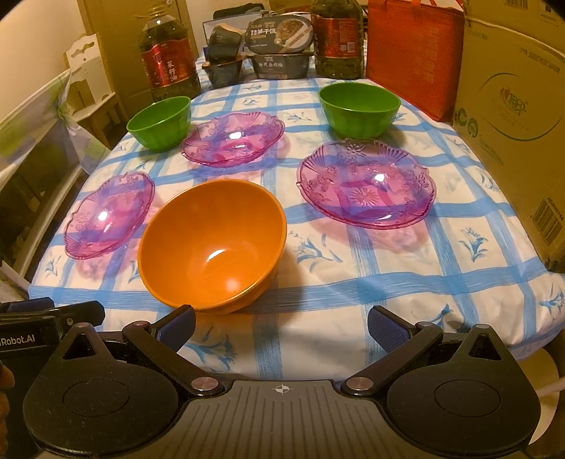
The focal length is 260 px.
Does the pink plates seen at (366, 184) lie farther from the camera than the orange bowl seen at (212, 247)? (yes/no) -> Yes.
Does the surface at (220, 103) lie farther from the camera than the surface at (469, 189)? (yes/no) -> Yes.
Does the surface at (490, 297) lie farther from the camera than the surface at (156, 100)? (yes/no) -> No.
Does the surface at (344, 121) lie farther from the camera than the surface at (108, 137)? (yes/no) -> No.
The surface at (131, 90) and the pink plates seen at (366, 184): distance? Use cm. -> 235
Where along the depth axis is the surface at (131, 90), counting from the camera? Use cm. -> 175
